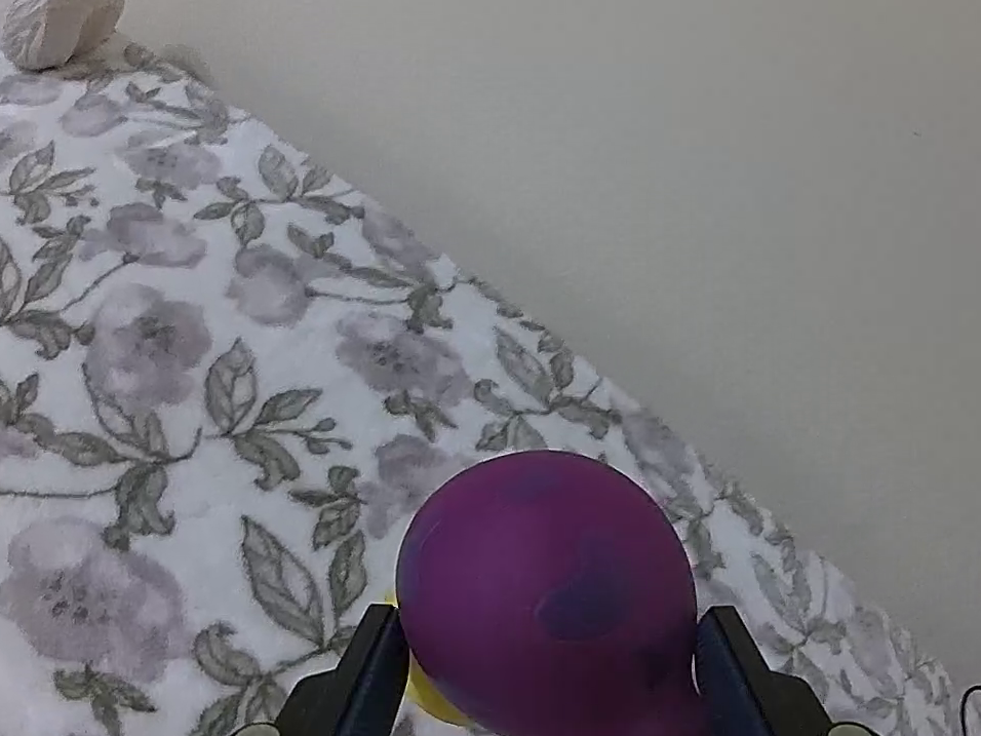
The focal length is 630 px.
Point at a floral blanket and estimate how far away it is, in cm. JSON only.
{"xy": [101, 402], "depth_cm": 21.8}
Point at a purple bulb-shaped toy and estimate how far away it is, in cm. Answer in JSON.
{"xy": [546, 596], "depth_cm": 9.9}
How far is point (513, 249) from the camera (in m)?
0.414
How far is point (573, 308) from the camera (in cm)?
42.3
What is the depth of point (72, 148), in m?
0.276
